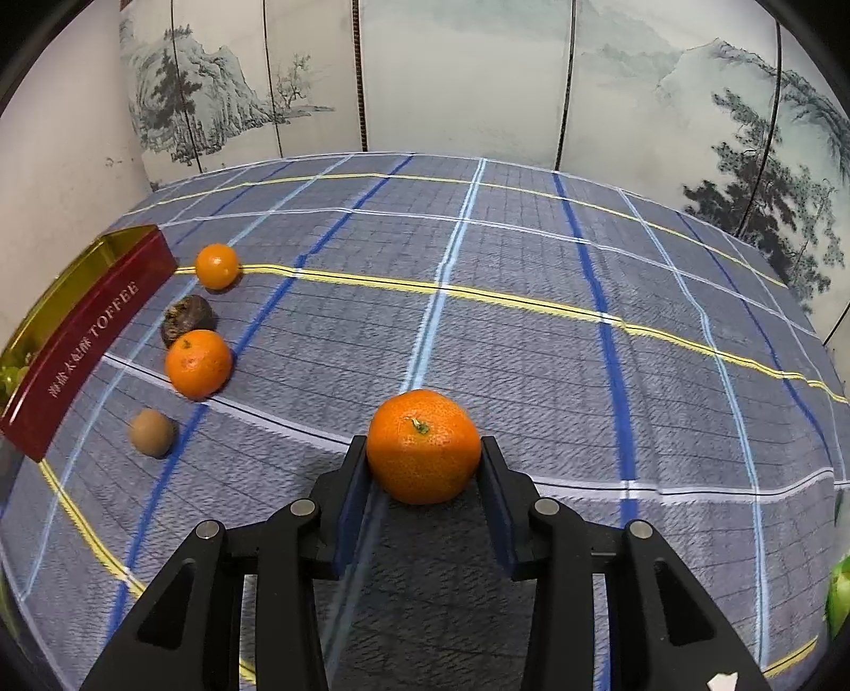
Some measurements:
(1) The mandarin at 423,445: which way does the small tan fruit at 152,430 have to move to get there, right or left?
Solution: right
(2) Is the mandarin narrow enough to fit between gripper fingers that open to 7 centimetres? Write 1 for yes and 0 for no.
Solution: 1
